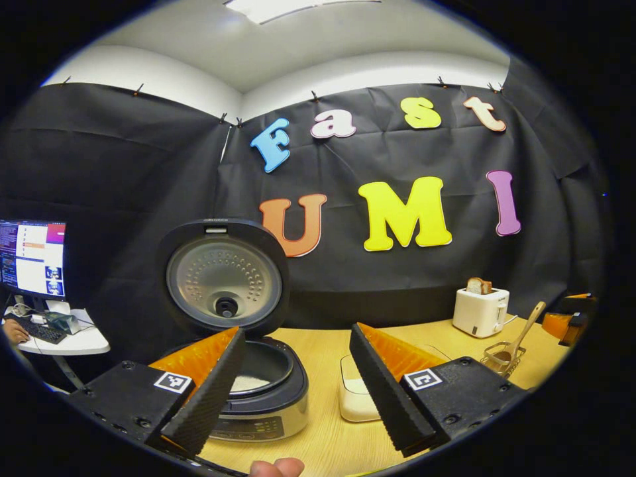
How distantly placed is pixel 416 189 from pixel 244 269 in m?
0.65

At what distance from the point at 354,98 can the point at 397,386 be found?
45.95 inches

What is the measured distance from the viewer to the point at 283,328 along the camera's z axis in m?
0.76

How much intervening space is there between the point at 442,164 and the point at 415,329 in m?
0.68

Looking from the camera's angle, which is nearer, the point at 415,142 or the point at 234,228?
the point at 234,228

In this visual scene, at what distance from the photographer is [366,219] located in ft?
2.47

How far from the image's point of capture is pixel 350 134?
2.679ft

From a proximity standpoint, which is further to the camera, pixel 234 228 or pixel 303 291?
pixel 303 291

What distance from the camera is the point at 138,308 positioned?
0.60 meters

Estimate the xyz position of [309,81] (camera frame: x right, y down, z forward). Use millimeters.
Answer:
(-29, -1419, 1235)

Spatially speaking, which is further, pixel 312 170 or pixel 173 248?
pixel 312 170

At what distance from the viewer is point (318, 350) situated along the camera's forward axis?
1.761 feet

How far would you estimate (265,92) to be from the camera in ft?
4.64

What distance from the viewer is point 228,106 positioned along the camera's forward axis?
1421mm

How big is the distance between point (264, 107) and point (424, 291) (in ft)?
5.87

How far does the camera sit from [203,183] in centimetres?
93.7

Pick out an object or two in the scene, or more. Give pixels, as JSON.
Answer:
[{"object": "toaster", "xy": [479, 311]}, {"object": "rice cooker", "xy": [249, 371]}, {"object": "monitor", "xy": [31, 257]}]

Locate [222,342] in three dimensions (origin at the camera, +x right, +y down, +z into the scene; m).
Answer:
(-0.060, 0.077, 0.111)
